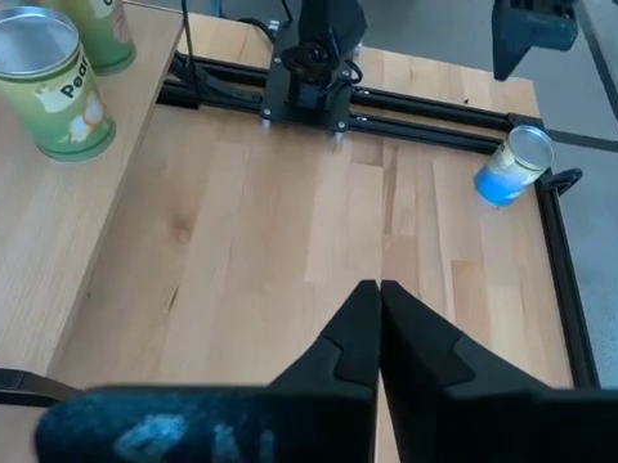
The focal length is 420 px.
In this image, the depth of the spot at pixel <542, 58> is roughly 216 cm.
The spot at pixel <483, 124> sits 65 cm from the camera.
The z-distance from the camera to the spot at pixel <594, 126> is 195 cm.
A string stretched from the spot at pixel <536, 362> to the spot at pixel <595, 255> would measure 140 cm.
